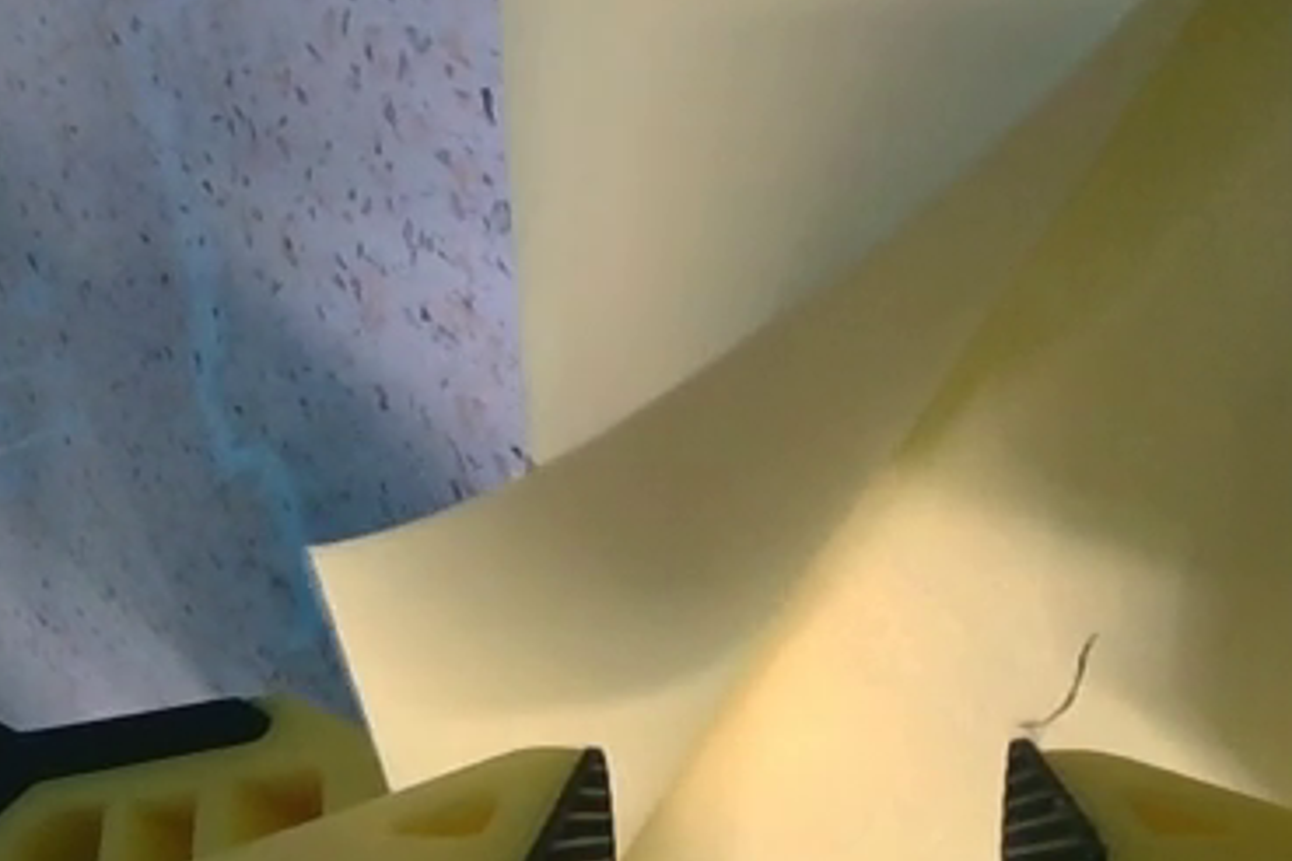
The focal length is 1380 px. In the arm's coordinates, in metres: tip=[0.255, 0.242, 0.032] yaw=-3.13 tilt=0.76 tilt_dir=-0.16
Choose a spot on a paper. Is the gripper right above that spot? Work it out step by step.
Paper: at (1199, 453)
Where the gripper would land: (1025, 659)
Gap right in the picture: about 0.013 m
Gap up in the picture: about 0.023 m
Picture right, in the arm's axes = (cos(yaw), sin(yaw)) = (cos(-3.13), sin(-3.13)) = (-1.000, -0.012)
Picture up, in the arm's axes = (-sin(yaw), cos(yaw)) = (0.012, -1.000)
Move = gap right * picture right + gap up * picture up = 0.013 * (-1.000, -0.012) + 0.023 * (0.012, -1.000) = (-0.013, -0.023) m
Target = tip + move = (0.255, 0.242) + (-0.013, -0.023) = (0.242, 0.219) m
Distance to move = sqrt((-0.013)^2 + (-0.023)^2) = 0.026 m
Lined up (within 0.02 m)? 0.026 >= 0.02, so no
